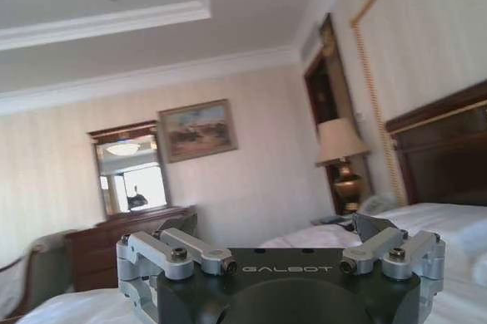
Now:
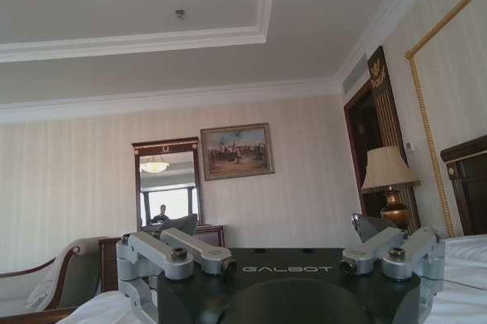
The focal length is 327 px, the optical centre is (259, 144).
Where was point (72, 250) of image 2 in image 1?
[36, 248]
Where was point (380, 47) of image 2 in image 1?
[328, 15]
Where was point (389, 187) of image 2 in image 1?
[341, 159]
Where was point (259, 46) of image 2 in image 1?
[205, 22]
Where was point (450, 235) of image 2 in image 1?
[400, 203]
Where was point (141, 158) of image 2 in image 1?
[99, 146]
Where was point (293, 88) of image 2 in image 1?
[250, 60]
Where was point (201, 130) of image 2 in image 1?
[160, 112]
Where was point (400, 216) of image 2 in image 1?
[354, 186]
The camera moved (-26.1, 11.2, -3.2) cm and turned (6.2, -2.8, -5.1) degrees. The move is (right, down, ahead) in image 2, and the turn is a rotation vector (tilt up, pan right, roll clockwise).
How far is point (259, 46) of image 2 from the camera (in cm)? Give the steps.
Match in image 1: (205, 22)
Lens distortion: small
With the camera's turn undone = (205, 22) rotated by (-6.2, 2.8, 5.1) degrees = (232, 58)
Shift in x = 232 - 259 = -27 px
Pixels from centre = 232 - 259 = -27 px
Depth = (focal length * move right - pixels from centre * move ahead) / shift = (327 * (-26.1) - (-27) * (-3.2)) / (-27) = (-8534.7 - 86.4) / (-27) = -8621.1 / (-27) = 319.3 cm
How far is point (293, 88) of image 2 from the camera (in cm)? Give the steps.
Match in image 1: (250, 60)
Lens distortion: small
With the camera's turn undone = (250, 60) rotated by (-6.2, 2.8, 5.1) degrees = (272, 97)
Shift in x = 272 - 293 = -21 px
Pixels from centre = 272 - 259 = 13 px
Depth = (focal length * move right - pixels from centre * move ahead) / shift = (327 * (-26.1) - 13 * (-3.2)) / (-21) = (-8534.7 - (-41.6)) / (-21) = -8493.1 / (-21) = 404.4 cm
